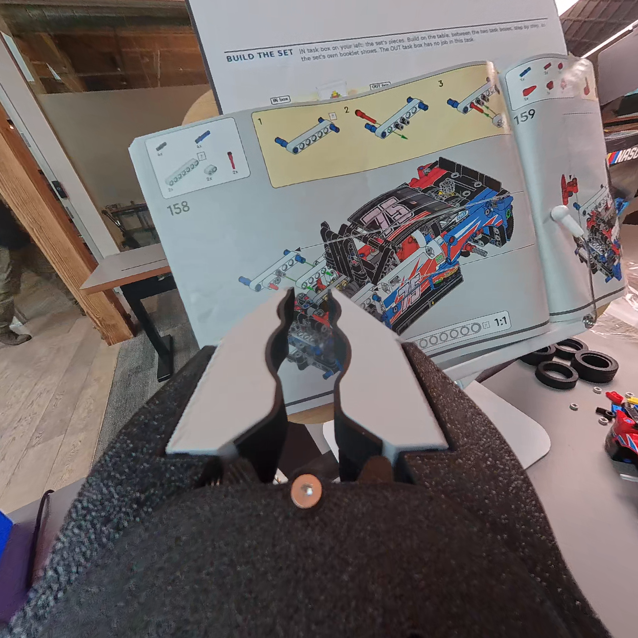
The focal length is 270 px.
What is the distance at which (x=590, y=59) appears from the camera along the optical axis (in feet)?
1.351

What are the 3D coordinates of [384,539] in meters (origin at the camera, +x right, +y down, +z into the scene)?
(0.011, 0.037, 0.045)

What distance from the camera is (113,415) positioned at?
4.704ft

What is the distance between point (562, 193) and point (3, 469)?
209.4 centimetres

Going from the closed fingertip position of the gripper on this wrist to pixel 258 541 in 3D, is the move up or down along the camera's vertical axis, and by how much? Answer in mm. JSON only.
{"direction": "down", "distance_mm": 52}

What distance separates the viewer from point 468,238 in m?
0.187

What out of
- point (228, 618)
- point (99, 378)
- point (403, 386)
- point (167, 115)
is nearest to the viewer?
point (228, 618)

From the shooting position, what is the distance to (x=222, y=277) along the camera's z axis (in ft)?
0.553

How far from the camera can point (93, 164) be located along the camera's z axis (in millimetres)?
2694

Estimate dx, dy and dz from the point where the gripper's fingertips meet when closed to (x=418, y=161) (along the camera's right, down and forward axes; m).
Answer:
(0.067, -0.092, 0.028)

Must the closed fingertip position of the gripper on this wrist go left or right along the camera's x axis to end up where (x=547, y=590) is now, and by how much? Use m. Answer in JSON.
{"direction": "right", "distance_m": 0.036}

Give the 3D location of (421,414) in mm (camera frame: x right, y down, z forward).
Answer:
(27, 25, 71)

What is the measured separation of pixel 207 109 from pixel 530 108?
224mm

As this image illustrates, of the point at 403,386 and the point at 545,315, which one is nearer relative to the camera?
the point at 403,386

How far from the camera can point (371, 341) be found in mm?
97

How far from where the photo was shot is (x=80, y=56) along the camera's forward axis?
104.05 inches

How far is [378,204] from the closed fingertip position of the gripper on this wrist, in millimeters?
79

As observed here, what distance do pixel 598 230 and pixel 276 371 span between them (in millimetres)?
286

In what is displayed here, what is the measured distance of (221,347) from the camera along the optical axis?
94 mm

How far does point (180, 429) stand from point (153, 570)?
2.9 cm

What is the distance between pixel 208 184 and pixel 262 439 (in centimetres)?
15.7

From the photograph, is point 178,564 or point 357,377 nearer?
point 178,564

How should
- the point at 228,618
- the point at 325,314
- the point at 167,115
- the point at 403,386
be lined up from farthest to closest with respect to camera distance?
the point at 167,115, the point at 325,314, the point at 403,386, the point at 228,618

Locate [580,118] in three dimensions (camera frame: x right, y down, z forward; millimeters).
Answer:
(200, -154, 205)

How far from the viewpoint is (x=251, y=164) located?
16.5 centimetres

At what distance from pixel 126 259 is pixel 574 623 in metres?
1.981
